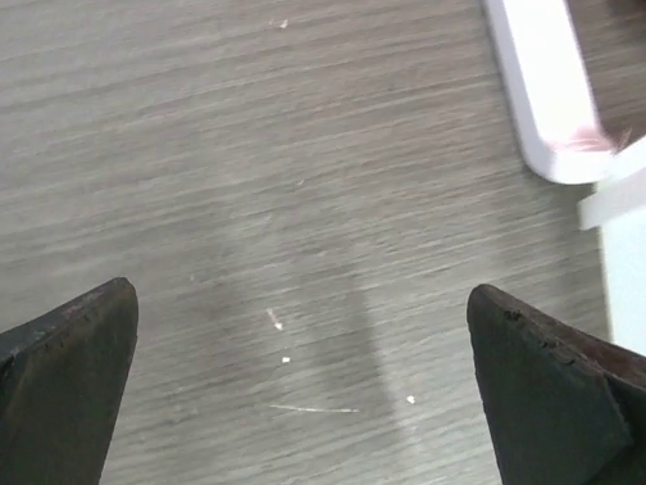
Operator: Answer this for the image: the spot at pixel <322, 167> closer to the camera than the spot at pixel <537, 436>?
Robot: No.
Operator: Answer this for the image: the spot at pixel <403, 146> closer to the camera than the spot at pixel <100, 433>?
Robot: No.
Operator: Answer this for the image: the spot at pixel <594, 103> closer to the camera than the spot at pixel <631, 303>?
Robot: No.
Operator: How far into the scene is the spot at pixel <591, 107>, counting from the camera? I need it in centimetres. Leave out the unit.
Robot: 25.5
Operator: What distance is there between the spot at pixel <403, 146> and the spot at pixel <322, 167>? I need it in centimetres. Leave out the unit.
Robot: 4.0
